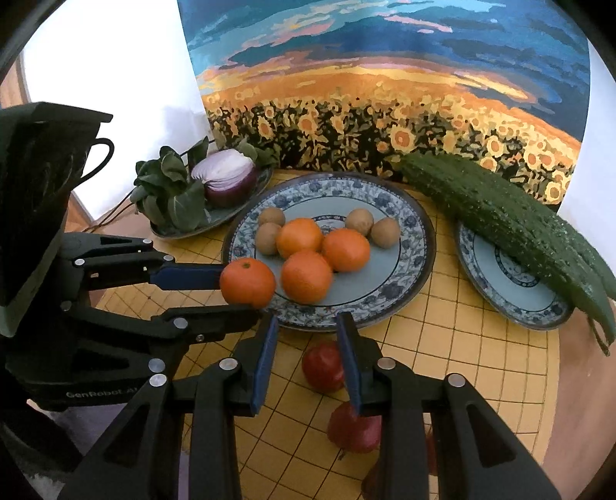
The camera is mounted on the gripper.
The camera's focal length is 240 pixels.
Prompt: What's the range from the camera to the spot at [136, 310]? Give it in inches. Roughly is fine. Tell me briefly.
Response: The spot at [136, 310] lies at roughly 7 in from the camera.

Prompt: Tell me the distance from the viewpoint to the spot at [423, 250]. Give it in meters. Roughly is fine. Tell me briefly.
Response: Measured from the camera, the spot at [423, 250] is 0.16 m away.

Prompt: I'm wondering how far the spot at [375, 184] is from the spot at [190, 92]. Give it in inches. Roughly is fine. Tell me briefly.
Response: The distance of the spot at [190, 92] from the spot at [375, 184] is about 14 in.

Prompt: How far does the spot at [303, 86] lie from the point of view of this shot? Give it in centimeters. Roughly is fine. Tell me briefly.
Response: Seen from the camera, the spot at [303, 86] lies at a depth of 21 cm.

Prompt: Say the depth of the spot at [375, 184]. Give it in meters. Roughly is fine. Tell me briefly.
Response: The camera sees the spot at [375, 184] at a depth of 0.22 m.

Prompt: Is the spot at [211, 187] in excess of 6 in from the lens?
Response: yes

